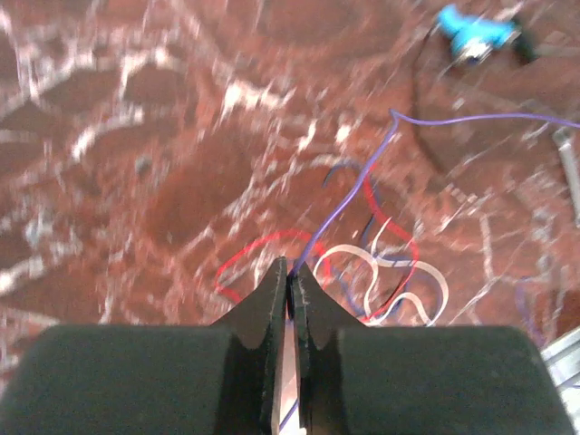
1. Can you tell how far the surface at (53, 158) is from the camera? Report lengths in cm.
Around 36.2 centimeters
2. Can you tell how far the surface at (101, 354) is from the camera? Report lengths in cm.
Around 3.2 centimeters
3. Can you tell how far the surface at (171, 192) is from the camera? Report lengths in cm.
Around 37.6 centimeters
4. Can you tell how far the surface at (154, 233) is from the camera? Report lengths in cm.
Around 36.4 centimeters
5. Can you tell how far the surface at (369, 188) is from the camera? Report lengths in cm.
Around 41.6 centimeters
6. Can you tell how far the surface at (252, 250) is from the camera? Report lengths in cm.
Around 37.7 centimeters
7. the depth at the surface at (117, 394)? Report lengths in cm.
Around 3.0 centimeters
